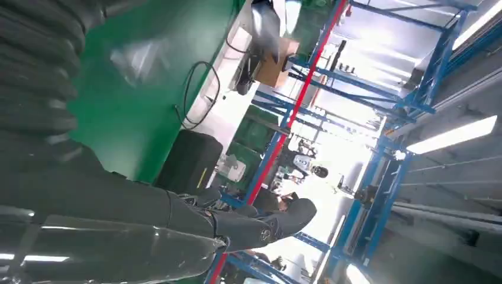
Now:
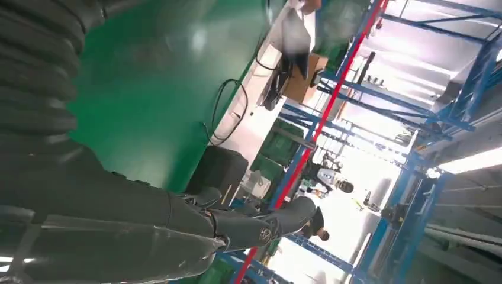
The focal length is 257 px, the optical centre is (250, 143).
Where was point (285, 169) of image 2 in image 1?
[262, 156]
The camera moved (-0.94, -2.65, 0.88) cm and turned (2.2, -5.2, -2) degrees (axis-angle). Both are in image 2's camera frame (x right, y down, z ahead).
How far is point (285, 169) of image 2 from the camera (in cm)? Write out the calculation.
In image 1: (262, 156)
Lens distortion: small
Corrected for the turn = (262, 156) rotated by (-2.2, 5.2, 2) degrees = (285, 167)
Shift in y = 167 − 169 = -2 px, too small to triangulate
Depth ≈ 271.7 cm
